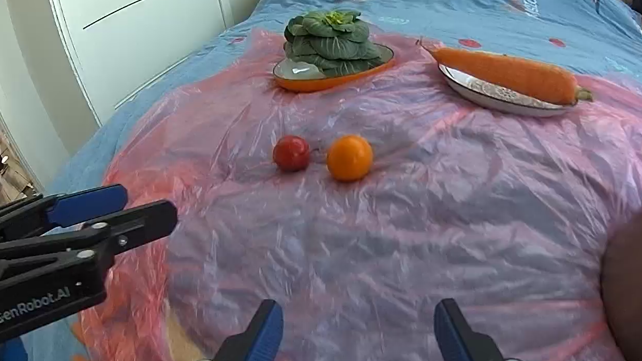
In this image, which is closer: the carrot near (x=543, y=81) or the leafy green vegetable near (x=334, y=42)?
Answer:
the carrot
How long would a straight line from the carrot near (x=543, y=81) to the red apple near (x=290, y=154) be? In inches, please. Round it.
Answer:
approximately 12 inches
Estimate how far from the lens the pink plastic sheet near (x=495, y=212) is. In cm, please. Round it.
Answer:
approximately 21 centimetres
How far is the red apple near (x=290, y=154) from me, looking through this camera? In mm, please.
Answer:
approximately 271 millimetres
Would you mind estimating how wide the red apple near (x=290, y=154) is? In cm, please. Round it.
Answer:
approximately 3 centimetres
